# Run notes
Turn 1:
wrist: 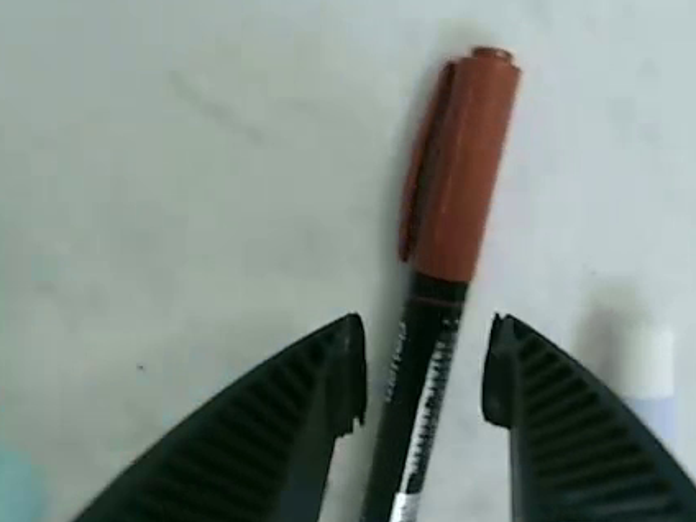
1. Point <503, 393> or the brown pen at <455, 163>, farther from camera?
the brown pen at <455, 163>
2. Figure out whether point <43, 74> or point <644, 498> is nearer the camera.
point <644, 498>
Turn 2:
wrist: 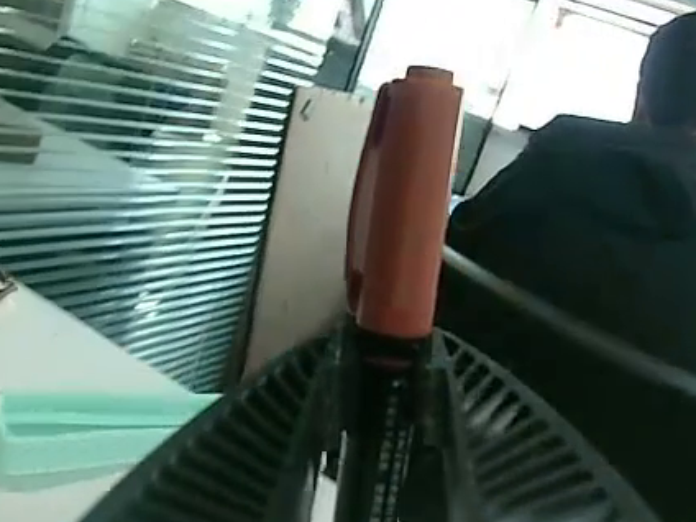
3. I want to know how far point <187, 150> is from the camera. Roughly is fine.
approximately 110 centimetres
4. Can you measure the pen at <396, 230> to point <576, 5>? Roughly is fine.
approximately 194 centimetres
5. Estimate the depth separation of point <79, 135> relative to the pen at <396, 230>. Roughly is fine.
approximately 83 centimetres
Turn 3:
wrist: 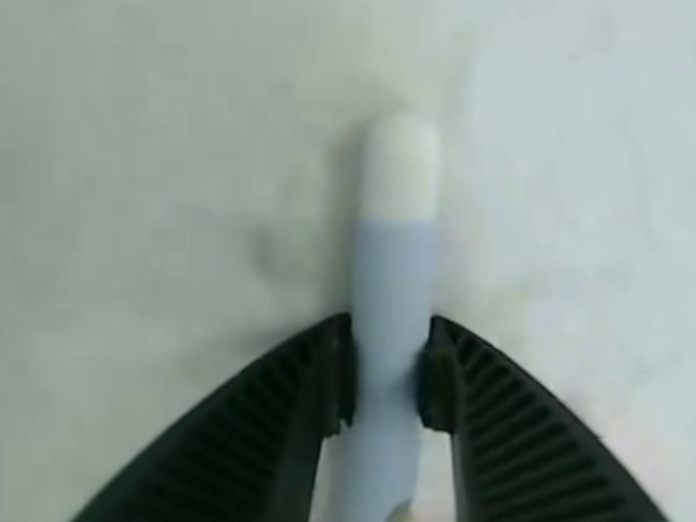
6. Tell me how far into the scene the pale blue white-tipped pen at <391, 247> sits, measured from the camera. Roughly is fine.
approximately 12 centimetres
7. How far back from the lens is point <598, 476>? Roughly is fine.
approximately 9 centimetres
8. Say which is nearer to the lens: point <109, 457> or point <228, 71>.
point <228, 71>
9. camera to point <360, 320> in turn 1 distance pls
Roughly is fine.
approximately 13 centimetres
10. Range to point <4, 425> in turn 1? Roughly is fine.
approximately 16 centimetres
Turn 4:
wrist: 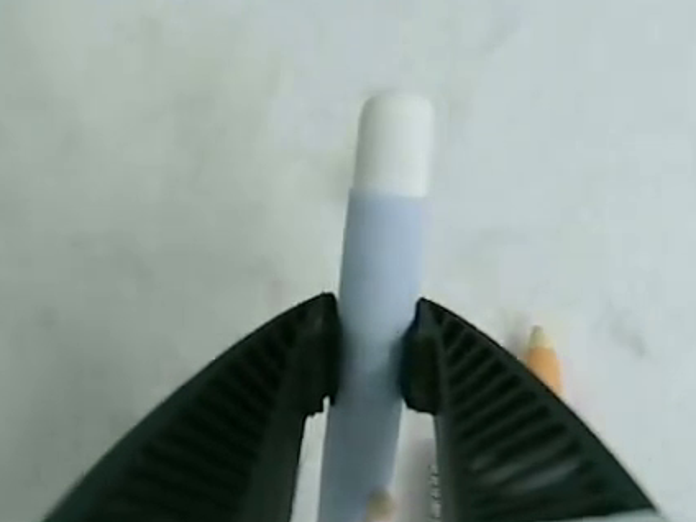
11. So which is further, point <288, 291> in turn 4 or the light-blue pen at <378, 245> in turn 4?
point <288, 291> in turn 4
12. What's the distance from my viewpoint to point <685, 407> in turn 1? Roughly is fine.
approximately 15 centimetres
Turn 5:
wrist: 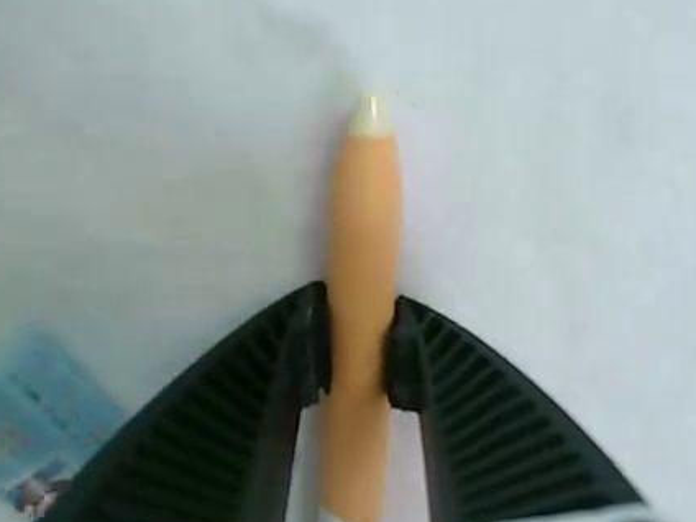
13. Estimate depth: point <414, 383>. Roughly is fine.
approximately 12 centimetres
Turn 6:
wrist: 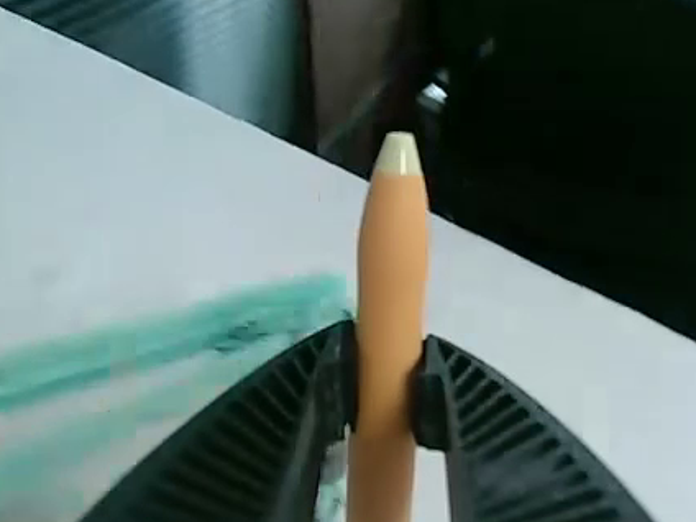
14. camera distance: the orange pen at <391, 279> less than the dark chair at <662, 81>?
yes
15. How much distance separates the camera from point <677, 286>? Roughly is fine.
approximately 72 centimetres
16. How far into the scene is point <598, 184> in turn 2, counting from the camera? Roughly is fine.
approximately 82 centimetres
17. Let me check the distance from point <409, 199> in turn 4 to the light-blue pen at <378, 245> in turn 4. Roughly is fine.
approximately 1 centimetre
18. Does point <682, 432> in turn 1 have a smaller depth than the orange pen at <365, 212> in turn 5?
no
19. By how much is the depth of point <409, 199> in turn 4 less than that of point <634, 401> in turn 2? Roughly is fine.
51 centimetres
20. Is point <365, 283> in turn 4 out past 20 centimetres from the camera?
no
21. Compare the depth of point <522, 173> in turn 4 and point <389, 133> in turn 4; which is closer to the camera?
point <389, 133> in turn 4
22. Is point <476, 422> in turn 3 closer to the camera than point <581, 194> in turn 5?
yes
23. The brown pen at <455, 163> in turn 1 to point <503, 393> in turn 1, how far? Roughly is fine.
approximately 5 centimetres
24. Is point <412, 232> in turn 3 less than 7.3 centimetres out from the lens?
no
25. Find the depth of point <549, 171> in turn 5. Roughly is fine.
approximately 12 centimetres
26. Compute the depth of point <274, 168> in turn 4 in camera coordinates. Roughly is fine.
approximately 21 centimetres
